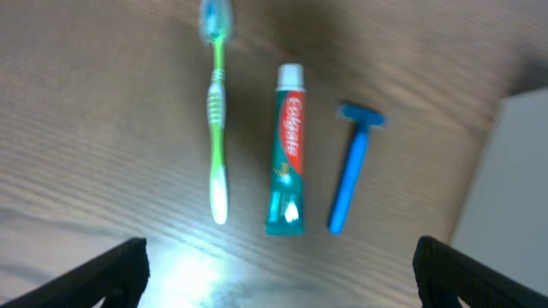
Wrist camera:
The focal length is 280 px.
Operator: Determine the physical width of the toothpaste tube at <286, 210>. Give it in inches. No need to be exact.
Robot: I'd say 1 inch.
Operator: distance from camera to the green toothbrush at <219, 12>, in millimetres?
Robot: It's roughly 233 millimetres from the lens.
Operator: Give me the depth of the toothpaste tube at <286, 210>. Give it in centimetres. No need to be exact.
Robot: Close to 24 centimetres.
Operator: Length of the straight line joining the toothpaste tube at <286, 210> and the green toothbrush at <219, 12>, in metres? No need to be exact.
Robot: 0.18 metres or so.
